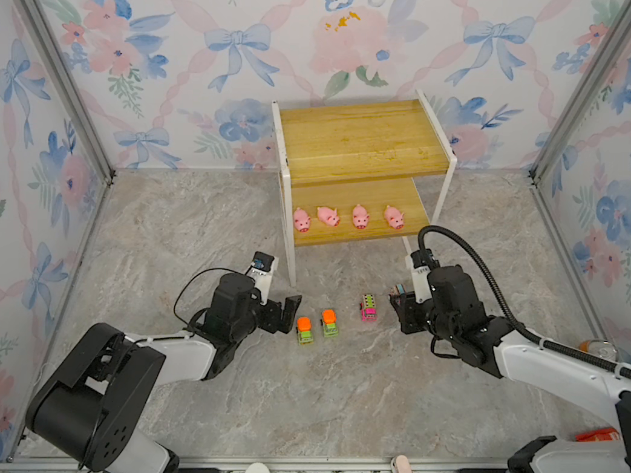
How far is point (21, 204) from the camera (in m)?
0.887
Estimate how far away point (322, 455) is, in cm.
79.8
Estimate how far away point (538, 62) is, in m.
1.013
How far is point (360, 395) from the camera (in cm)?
86.0
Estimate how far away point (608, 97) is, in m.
0.991
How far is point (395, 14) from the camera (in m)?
0.929
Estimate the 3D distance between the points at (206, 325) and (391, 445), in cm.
39.7
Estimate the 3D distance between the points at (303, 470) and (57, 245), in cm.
68.9
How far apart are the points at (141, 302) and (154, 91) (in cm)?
49.2
